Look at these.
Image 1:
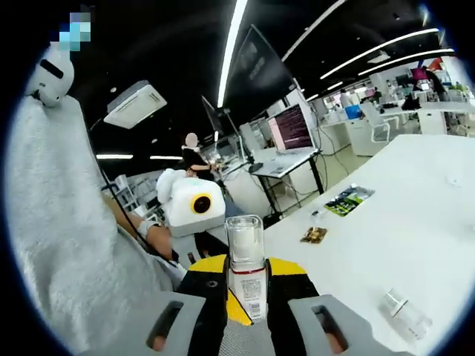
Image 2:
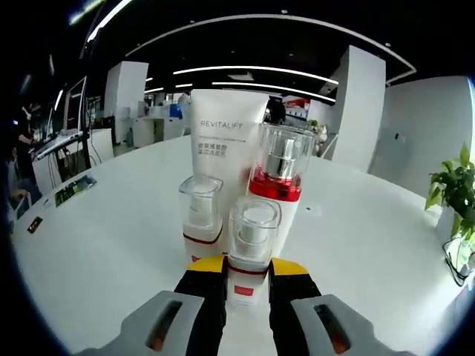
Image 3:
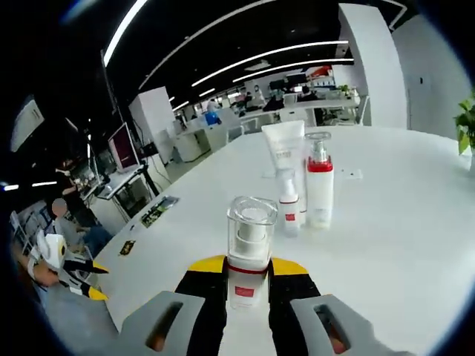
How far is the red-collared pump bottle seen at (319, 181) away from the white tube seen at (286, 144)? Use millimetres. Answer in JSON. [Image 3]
{"answer_mm": 68}
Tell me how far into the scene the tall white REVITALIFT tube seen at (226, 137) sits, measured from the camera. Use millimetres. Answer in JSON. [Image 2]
{"answer_mm": 109}
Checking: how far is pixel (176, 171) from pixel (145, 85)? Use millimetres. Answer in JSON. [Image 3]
{"answer_mm": 2868}
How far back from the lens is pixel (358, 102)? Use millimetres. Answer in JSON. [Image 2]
{"answer_mm": 1737}
